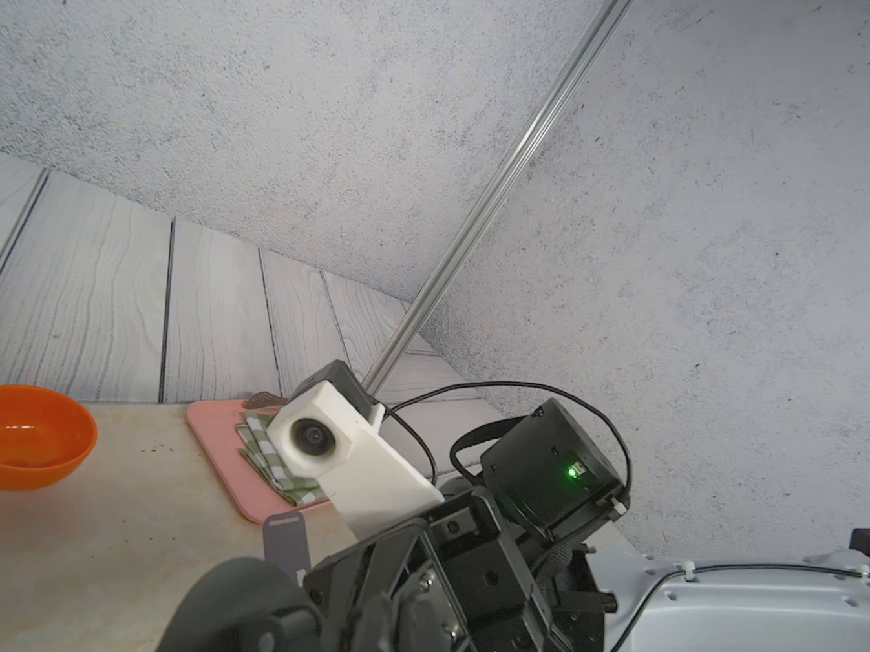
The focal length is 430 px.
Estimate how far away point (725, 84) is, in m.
0.638
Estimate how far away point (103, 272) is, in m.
0.525
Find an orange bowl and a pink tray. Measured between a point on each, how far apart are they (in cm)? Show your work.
Orange bowl: at (23, 432), depth ≈ 43.7 cm
Pink tray: at (212, 419), depth ≈ 63.2 cm
Gap in the image plane ≈ 11.5 cm
Depth gap = 63.2 − 43.7 = 19.5 cm
Straight-line distance = √(gap in the image plane² + depth gap²) = √(11.5² + 19.5²) = 22.6 cm
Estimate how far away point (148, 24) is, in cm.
49.7
